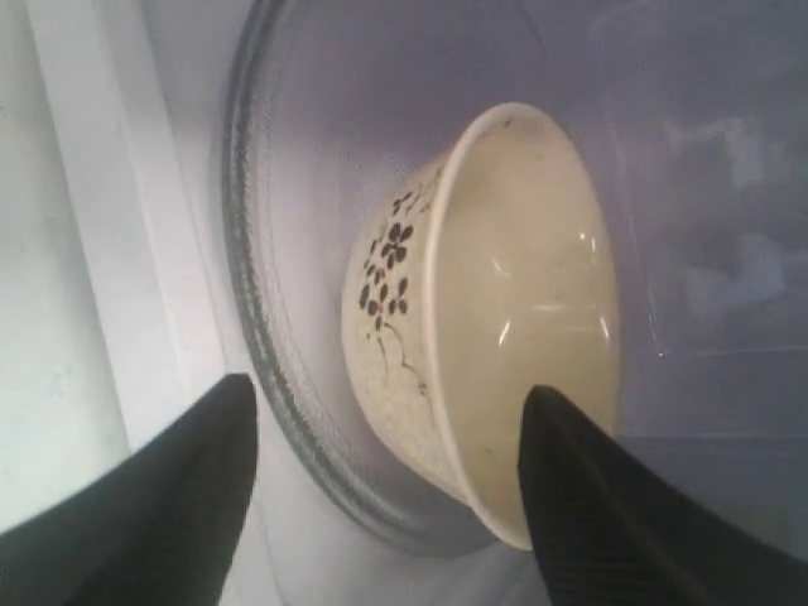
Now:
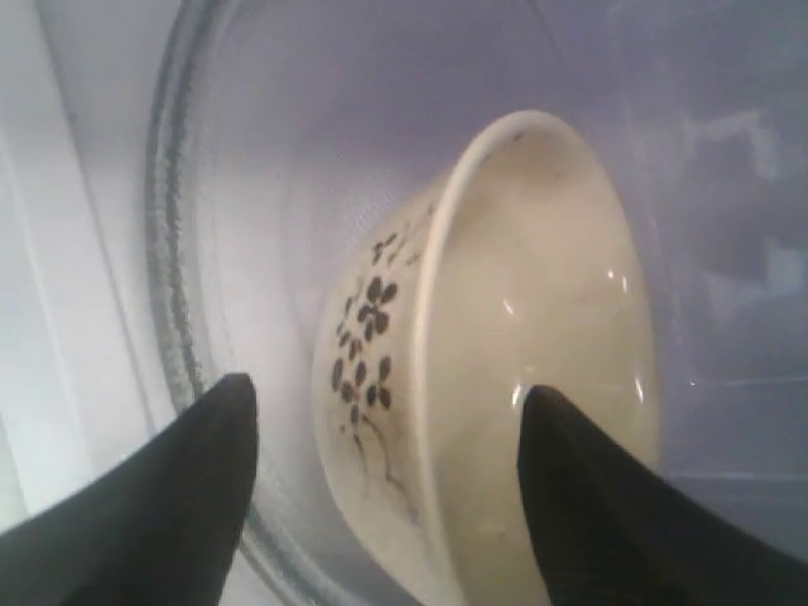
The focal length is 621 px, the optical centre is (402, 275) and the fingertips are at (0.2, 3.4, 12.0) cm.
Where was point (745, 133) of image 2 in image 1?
[722, 137]
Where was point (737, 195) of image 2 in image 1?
[713, 191]
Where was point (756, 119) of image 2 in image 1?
[740, 125]
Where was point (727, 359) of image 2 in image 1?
[697, 334]
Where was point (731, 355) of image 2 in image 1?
[700, 331]
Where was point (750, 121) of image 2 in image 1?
[732, 127]
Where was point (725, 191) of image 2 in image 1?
[702, 188]
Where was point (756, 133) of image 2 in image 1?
[736, 137]
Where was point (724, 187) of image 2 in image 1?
[701, 185]
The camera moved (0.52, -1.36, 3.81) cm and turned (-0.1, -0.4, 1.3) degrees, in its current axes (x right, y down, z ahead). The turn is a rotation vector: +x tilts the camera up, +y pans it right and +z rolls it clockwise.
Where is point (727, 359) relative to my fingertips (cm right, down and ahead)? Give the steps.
Same point in image 1: (697, 334)
Lens distortion: small
With the camera's turn undone = (697, 334) rotated by (0.1, 0.4, -1.3) degrees = (704, 326)
Disparity in y = 326 - 359 = -33 px
Pixels from centre = 326 - 275 = 51 px
Depth = (focal length · move down - pixels from centre · move ahead) / disparity = (621 · (-1.36) - 51 · 3.81) / (-33) = (-844.56 - 194.31) / (-33) = -1038.87 / (-33) = 31.5 cm
Right of the camera ≈ 16.3 cm
Down from the camera ≈ 4.2 cm
From the fingertips = (right, down, depth) - fingertips = (16.3, 4.2, 31.5) - (0.2, 3.4, 12.0) = (16.1, 0.8, 19.5) cm
Between the fingers? no
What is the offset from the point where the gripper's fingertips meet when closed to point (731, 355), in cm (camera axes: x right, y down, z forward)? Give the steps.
Same point in image 1: (700, 331)
Lens distortion: small
With the camera's turn undone = (700, 331) rotated by (0.1, 0.4, -1.3) degrees = (706, 323)
Disparity in y = 323 - 355 = -32 px
Pixels from centre = 323 - 275 = 48 px
Depth = (focal length · move down - pixels from centre · move ahead) / disparity = (621 · (-1.36) - 48 · 3.81) / (-32) = (-844.56 - 182.88) / (-32) = -1027.44 / (-32) = 32.1 cm
Right of the camera ≈ 16.8 cm
Down from the camera ≈ 4.1 cm
From the fingertips = (right, down, depth) - fingertips = (16.8, 4.1, 32.1) - (0.2, 3.4, 12.0) = (16.6, 0.7, 20.1) cm
Between the fingers? no
